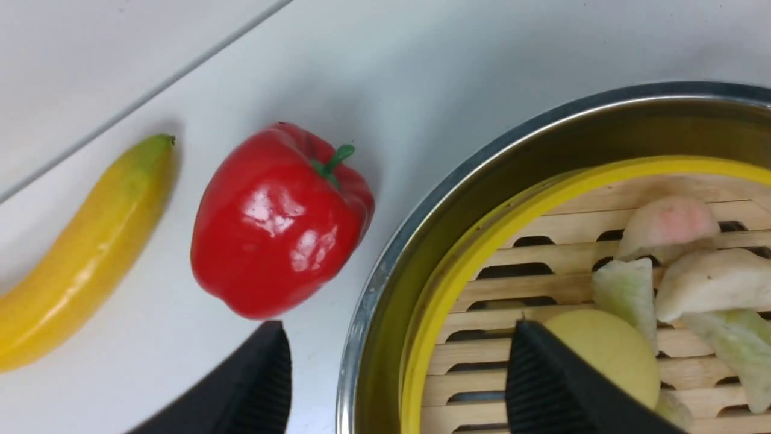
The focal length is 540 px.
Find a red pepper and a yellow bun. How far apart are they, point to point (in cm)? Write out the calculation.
Red pepper: pixel (287, 202), depth ≈ 22.5 cm
Yellow bun: pixel (595, 333), depth ≈ 21.9 cm
Offset across the image ≈ 13.5 cm
Depth offset = 22.5 − 21.9 = 0.6 cm
Total distance = √(offset across the image² + depth offset²) = √(13.5² + 0.6²) = 13.5 cm
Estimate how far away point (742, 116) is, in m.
0.21
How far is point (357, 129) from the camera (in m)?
0.30
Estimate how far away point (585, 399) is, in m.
0.08
